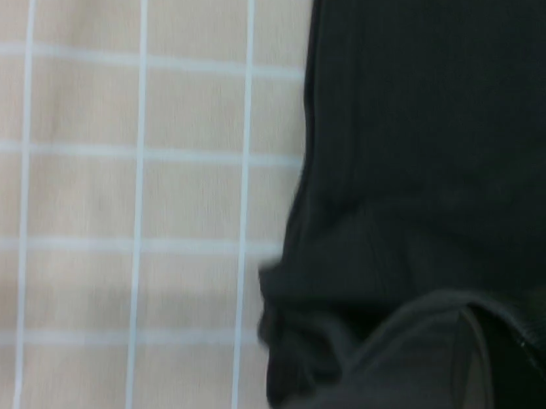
Prompt: From where this photo was taken, how far away is the spot at x=237, y=287?
Response: ~10.8 inches

Prompt: Is the spot at x=168, y=256 more remote from the camera than the spot at x=460, y=361? Return a boolean.
Response: true

Prompt: Tell me the distance from the camera to the spot at x=234, y=253.
Response: ~10.8 inches

Prompt: What is the depth value of the spot at x=170, y=45?
Response: ~10.5 inches

Prompt: From the camera, how far is the spot at x=346, y=195?
Response: ~10.8 inches

Prompt: Depth of the spot at x=238, y=166 from the viewer?
Response: ~10.7 inches

Prompt: Could you tell me how far apart the spot at x=168, y=256 and the spot at x=234, y=253 really are?
Response: ~1.2 inches

